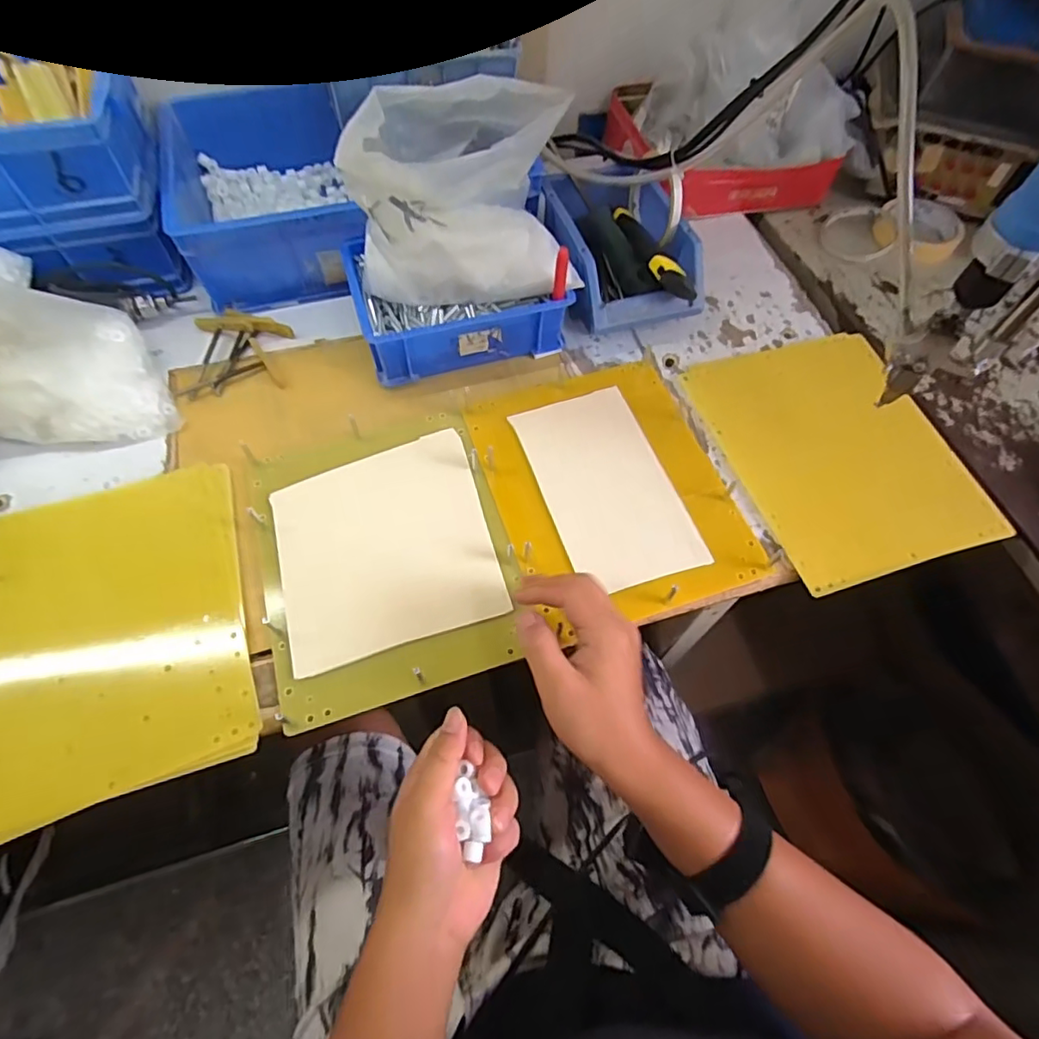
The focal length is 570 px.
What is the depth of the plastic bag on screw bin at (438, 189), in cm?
49.7
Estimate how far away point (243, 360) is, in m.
0.543
